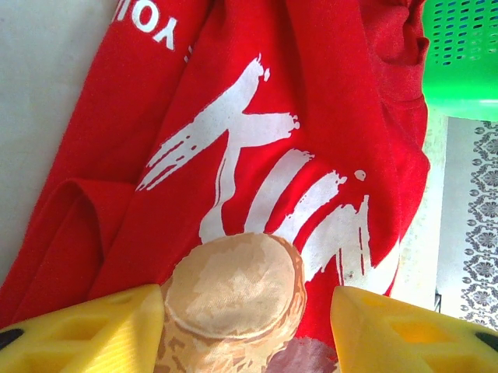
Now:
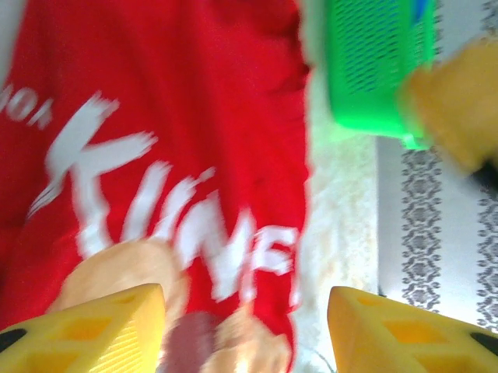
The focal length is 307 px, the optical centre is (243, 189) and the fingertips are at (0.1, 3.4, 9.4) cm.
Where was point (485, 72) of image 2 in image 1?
out of view
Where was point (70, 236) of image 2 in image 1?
[196, 214]
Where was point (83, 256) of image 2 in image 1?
[202, 240]
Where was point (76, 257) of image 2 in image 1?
[196, 240]
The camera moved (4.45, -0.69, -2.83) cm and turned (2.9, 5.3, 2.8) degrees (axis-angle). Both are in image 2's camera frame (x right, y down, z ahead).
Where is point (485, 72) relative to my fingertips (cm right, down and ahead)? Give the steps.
Same point in image 1: out of view, so can't triangulate
Depth ≈ 10.3 cm
Right of the camera = (x - centre x) · depth / focal length = (485 - 243) · 10.3 / 307 = 8.1 cm
Down from the camera = (y - centre y) · depth / focal length = (72 - 189) · 10.3 / 307 = -3.9 cm
From the fingertips = (right, down, depth) - fingertips = (8.1, -3.9, 10.3) - (0.1, 3.4, 9.4) = (8.0, -7.3, 0.9) cm
Between the fingers? no
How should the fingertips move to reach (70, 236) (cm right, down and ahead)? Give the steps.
Same point in image 1: (196, 214)
Lens distortion: small
Without the rotation = (196, 214) rotated by (-2.9, -5.3, -2.8) degrees = (168, 233)
Parallax in x = 168 - 70 = 98 px
Pixels from centre = 168 - 243 = -75 px
Depth = (focal length · move right - pixels from centre · move ahead) / parallax = (307 · 4.45 - (-75) · (-2.83)) / 98 = (1366.15 - 212.25) / 98 = 1153.9 / 98 = 11.8 cm
Right of the camera = (x - centre x) · depth / focal length = (70 - 243) · 11.8 / 307 = -6.6 cm
Down from the camera = (y - centre y) · depth / focal length = (236 - 189) · 11.8 / 307 = 1.8 cm
From the fingertips = (right, down, depth) - fingertips = (-6.6, 1.8, 11.8) - (0.1, 3.4, 9.4) = (-6.7, -1.6, 2.4) cm
Between the fingers? no
